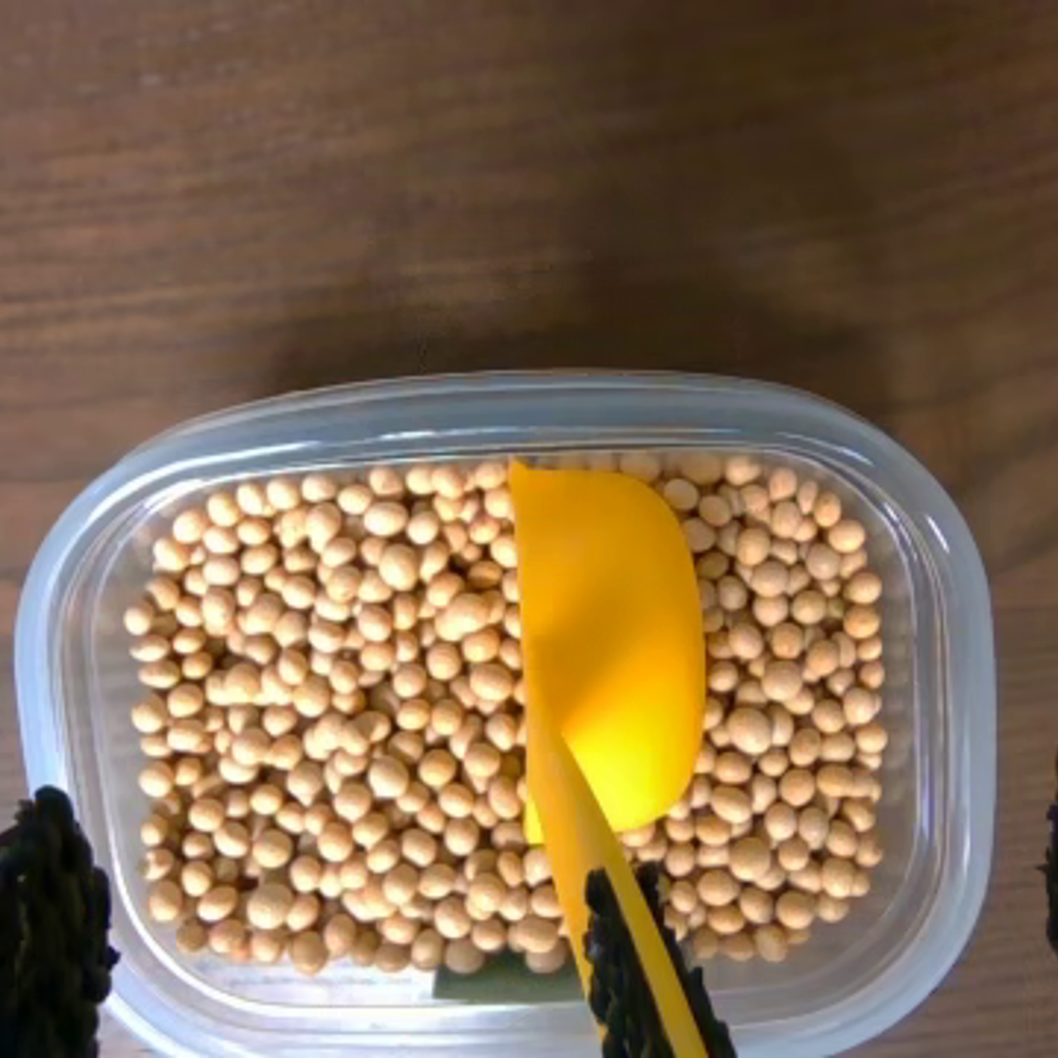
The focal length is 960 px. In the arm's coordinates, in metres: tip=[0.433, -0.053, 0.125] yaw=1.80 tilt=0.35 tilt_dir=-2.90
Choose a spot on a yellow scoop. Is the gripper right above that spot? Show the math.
Yellow scoop: at (606, 571)
Spot straight below the gripper: (546, 736)
Offset right in the picture ≈ 0.010 m
Offset up in the picture ≈ 0.023 m
Picture right, in the arm's axes = (cos(yaw), sin(yaw)) = (cos(1.80), sin(1.80)) = (-0.227, 0.974)
Picture up, in the arm's axes = (-sin(yaw), cos(yaw)) = (-0.974, -0.227)
Move = offset right × picture right + offset up × picture up = 0.010 × (-0.227, 0.974) + 0.023 × (-0.974, -0.227) = (-0.025, 0.005) m
Goal = tip + move = (0.433, -0.053) + (-0.025, 0.005) = (0.408, -0.048) m
Distance to move = √((-0.025)² + 0.005²) = 0.025 m
Lined up (within 0.02 m)? 0.025 ≥ 0.02, so no
